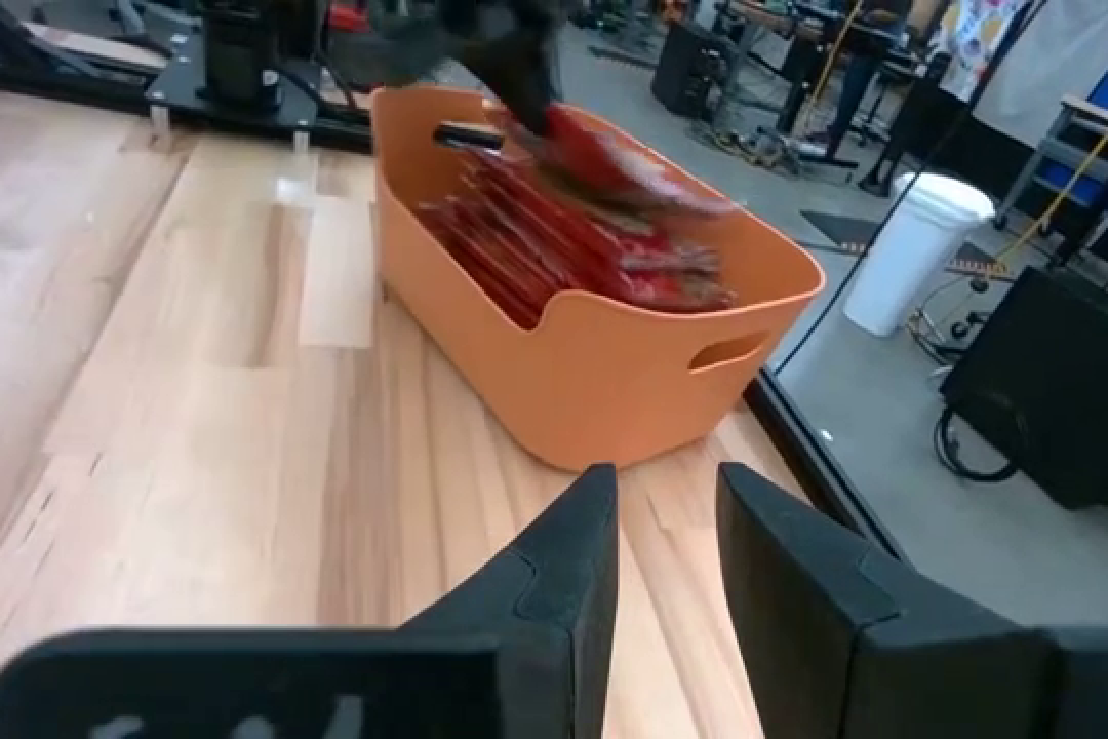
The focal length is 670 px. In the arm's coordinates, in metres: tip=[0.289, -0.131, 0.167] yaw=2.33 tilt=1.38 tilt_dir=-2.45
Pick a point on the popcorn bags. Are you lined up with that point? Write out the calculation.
Popcorn bags: pixel (616, 216)
Going straight down, the gripper lands: below the picture
Gap right in the picture ≈ 0.011 m
Gap up in the picture ≈ 0.300 m
Picture right, in the arm's axes = (cos(yaw), sin(yaw)) = (cos(2.33), sin(2.33)) = (-0.688, 0.725)
Picture up, in the arm's axes = (-sin(yaw), cos(yaw)) = (-0.725, -0.688)
Move = gap right * picture right + gap up * picture up = 0.011 * (-0.688, 0.725) + 0.300 * (-0.725, -0.688) = (-0.225, -0.198) m
Target = tip + move = (0.289, -0.131) + (-0.225, -0.198) = (0.064, -0.329) m
Distance to move = sqrt((-0.225)^2 + (-0.198)^2) = 0.300 m
Lined up (within 0.02 m)? 0.300 >= 0.02, so no
